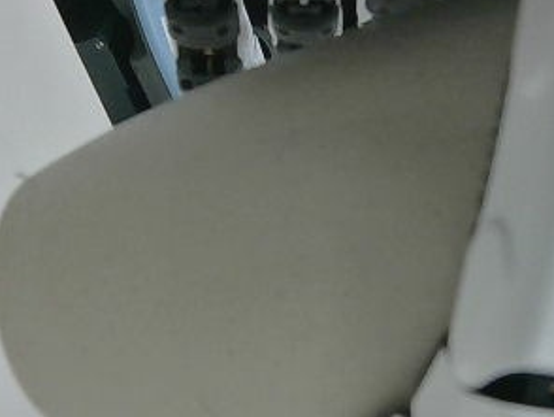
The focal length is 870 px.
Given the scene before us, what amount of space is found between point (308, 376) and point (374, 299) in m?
0.015

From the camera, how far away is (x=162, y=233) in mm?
123

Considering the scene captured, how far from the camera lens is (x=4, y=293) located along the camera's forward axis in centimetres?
13.8

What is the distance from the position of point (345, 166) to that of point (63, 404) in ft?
0.200

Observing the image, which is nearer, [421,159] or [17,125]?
[421,159]

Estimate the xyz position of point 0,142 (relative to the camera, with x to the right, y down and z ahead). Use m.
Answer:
(-0.123, -0.030, 0.394)

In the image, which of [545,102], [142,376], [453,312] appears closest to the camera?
[545,102]

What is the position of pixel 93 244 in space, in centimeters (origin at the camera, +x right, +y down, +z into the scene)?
(-2.7, 0.5, 12.9)

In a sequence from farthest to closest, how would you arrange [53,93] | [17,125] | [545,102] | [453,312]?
[53,93]
[17,125]
[453,312]
[545,102]

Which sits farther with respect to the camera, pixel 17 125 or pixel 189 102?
pixel 17 125

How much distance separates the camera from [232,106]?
0.123 meters

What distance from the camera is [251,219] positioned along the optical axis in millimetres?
116

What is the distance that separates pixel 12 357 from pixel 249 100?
0.184 ft

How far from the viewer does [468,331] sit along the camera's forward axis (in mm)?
96

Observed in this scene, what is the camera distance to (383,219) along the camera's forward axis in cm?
10.8

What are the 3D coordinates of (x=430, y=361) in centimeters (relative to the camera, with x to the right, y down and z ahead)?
(1.9, 1.9, 11.0)

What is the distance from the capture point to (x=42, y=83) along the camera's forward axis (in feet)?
1.446

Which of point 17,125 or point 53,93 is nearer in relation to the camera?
point 17,125

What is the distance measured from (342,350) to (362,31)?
0.142ft

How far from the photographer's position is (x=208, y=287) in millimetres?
119

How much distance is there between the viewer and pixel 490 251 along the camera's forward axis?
9.3cm
